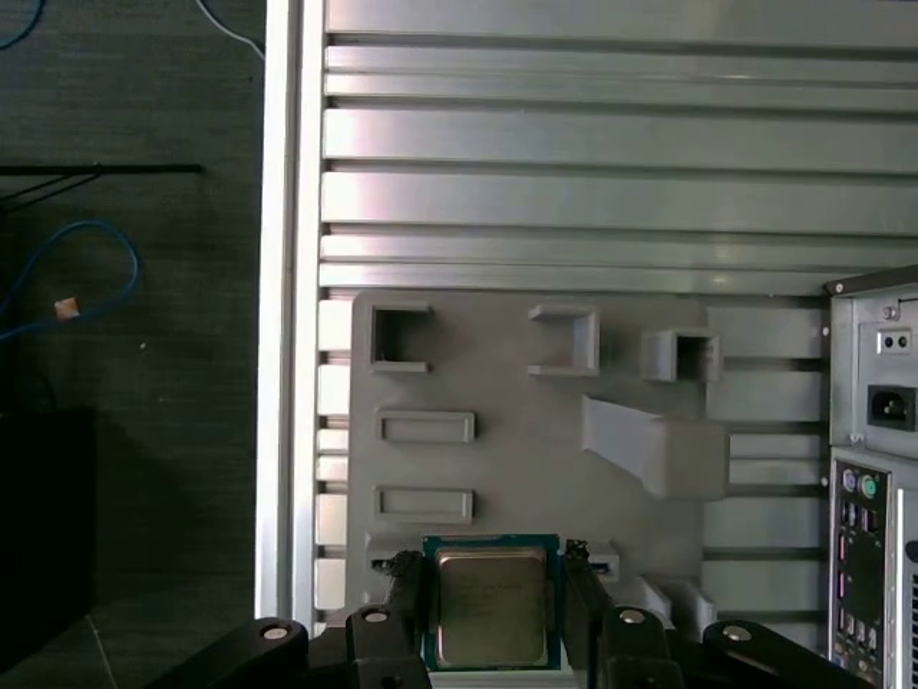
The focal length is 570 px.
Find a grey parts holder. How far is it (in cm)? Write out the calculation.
Position in the image: (680, 458)
Endpoints: (646, 488), (660, 416)
Span in the image = sqrt((660 - 646)**2 + (488 - 416)**2) = 73 px
Physical span ~ 2.8 cm
Depth = focal length * physical span / span in the image = 570 * 2.8 / 73 = 21.9 cm
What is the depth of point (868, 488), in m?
0.32
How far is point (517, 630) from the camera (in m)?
0.15
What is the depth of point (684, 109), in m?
0.36
